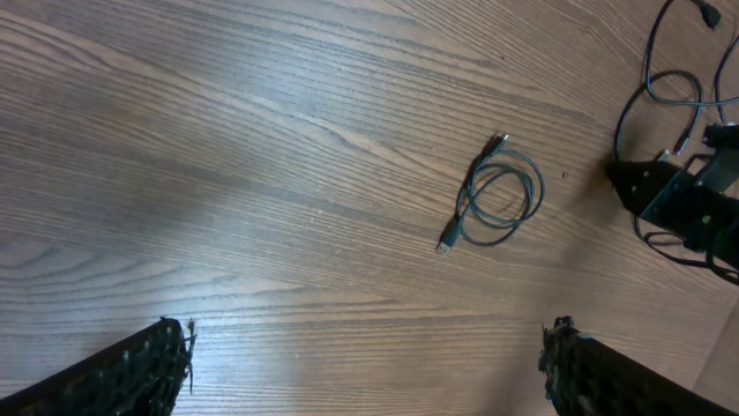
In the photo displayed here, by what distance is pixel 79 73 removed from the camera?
0.27 metres

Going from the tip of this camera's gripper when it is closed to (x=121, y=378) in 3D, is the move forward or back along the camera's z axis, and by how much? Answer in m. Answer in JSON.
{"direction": "back", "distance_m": 0.023}

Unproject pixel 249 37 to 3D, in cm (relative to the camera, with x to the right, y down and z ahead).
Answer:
(-10.0, -14.2, 30.9)

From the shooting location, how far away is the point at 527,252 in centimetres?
49.4

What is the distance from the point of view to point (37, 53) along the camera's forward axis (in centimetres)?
26.2

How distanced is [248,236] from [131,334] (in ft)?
0.44

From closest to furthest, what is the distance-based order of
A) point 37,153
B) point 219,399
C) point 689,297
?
point 37,153
point 219,399
point 689,297

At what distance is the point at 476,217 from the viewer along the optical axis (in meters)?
0.45

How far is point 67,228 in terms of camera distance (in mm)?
295

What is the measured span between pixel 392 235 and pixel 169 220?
0.22 m

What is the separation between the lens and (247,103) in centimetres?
32.1

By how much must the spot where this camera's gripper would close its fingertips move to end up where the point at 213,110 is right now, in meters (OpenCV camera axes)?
(-0.131, -0.116, 0.217)

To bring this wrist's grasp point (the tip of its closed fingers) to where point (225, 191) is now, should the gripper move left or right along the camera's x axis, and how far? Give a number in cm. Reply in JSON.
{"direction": "left", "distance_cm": 12.8}

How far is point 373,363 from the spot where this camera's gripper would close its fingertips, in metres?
0.38

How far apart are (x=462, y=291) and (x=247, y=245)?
268mm

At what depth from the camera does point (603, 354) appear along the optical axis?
3.00 inches

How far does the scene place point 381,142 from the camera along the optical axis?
37.7 centimetres

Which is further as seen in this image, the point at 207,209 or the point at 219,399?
the point at 219,399

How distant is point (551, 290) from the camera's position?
532 millimetres

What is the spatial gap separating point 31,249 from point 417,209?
341 mm

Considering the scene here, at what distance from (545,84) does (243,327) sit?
1.404ft

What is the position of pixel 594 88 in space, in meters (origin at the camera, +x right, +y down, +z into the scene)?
(0.279, -0.150, 0.465)

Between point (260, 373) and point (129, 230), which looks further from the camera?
point (260, 373)

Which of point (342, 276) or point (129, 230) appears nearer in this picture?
point (129, 230)

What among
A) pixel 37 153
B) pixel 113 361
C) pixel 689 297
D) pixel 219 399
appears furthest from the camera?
pixel 689 297

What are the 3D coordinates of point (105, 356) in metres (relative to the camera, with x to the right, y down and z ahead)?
(-0.051, 0.029, 0.072)

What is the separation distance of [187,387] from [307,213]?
0.21 metres
